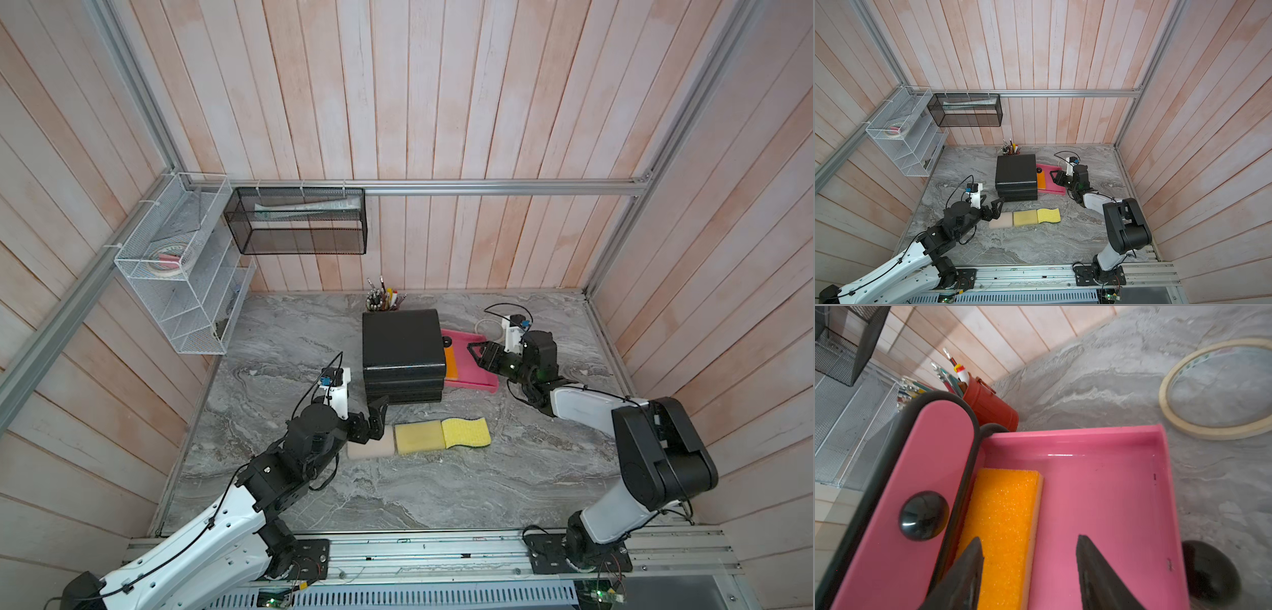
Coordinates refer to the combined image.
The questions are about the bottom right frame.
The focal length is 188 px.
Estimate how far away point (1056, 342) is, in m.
0.42
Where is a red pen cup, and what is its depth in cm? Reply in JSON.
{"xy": [988, 405], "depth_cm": 32.5}
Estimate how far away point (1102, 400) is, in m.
0.26
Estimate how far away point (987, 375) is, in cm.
57.8
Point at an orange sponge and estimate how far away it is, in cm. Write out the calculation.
Location: (1003, 513)
Edge pixels: (961, 534), (1034, 544)
Apparent span = √((1034 - 961)² + (544 - 534)²) = 74 px
Real span ≈ 7.0 cm
Depth = focal length × real span / apparent span = 188 × 7.0 / 74 = 17.8 cm
